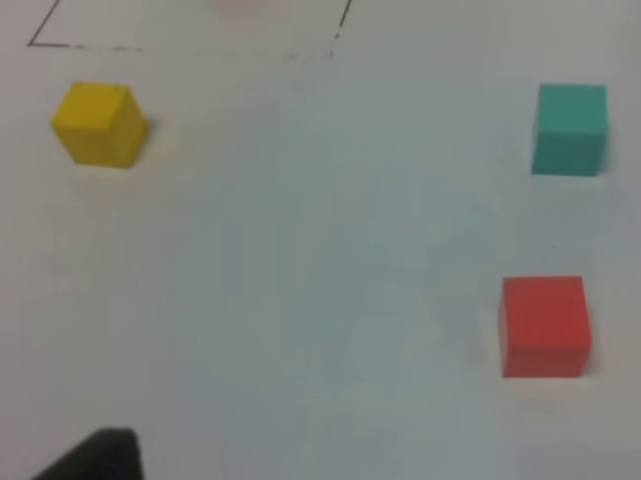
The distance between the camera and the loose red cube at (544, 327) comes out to 35.3 centimetres.
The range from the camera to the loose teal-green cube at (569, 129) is 42.5 centimetres.
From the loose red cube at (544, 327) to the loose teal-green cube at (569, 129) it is 13.9 centimetres.
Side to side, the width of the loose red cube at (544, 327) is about 4.2 centimetres.
